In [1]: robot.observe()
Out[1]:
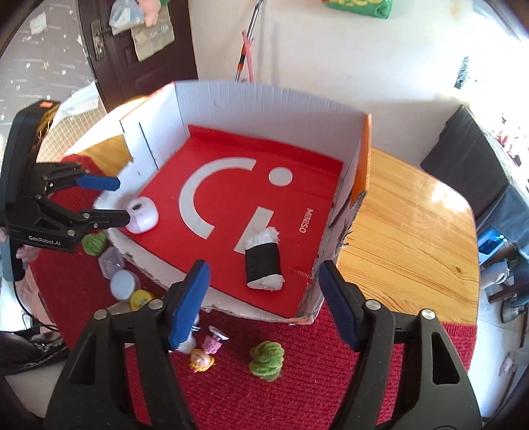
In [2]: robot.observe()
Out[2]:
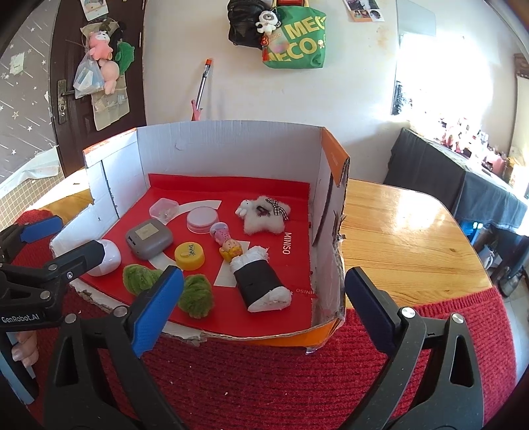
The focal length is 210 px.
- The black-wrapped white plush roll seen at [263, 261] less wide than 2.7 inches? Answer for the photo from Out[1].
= yes
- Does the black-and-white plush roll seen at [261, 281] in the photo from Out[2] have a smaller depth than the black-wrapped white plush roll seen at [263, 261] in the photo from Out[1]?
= yes
